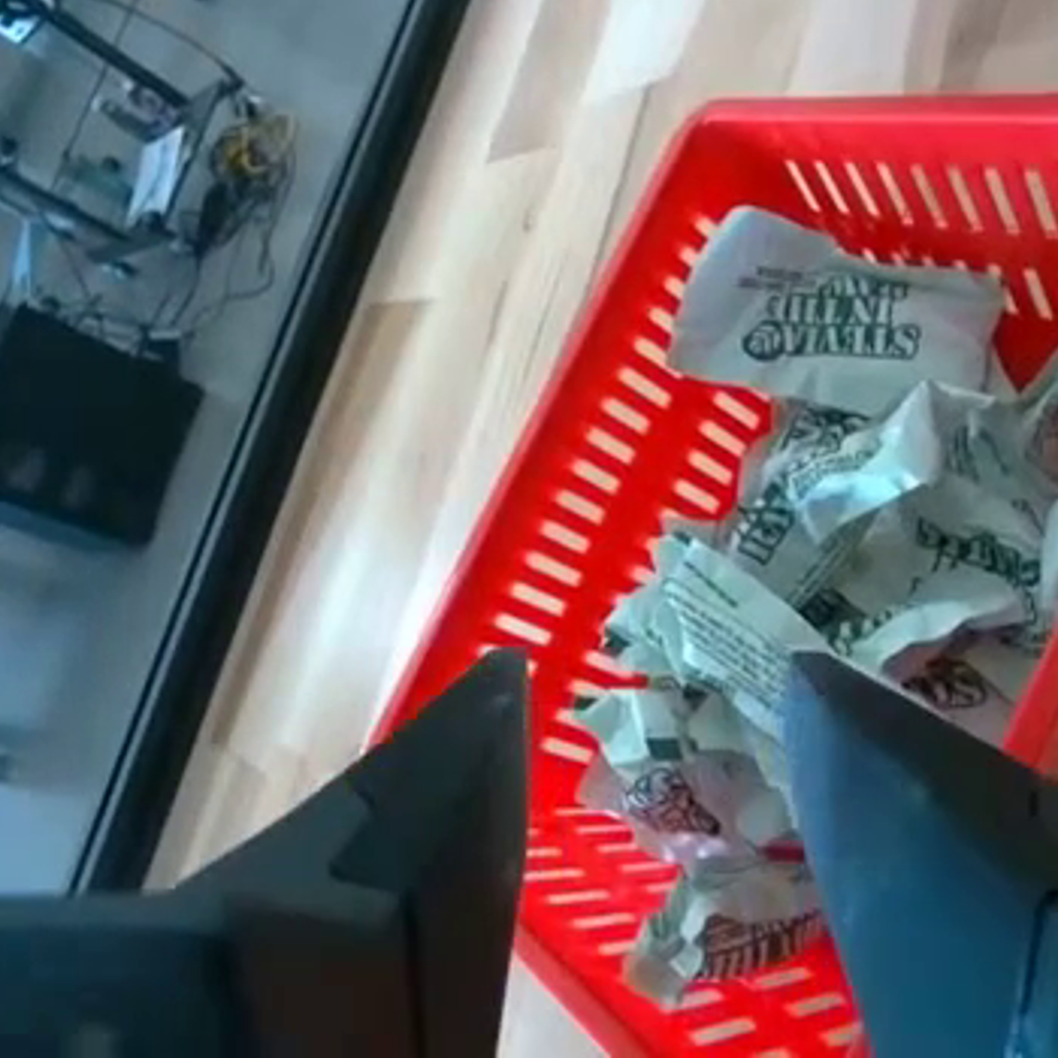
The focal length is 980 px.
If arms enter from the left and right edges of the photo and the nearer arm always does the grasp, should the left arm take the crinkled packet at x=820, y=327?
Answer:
no
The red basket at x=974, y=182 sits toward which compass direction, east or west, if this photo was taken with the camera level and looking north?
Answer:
east
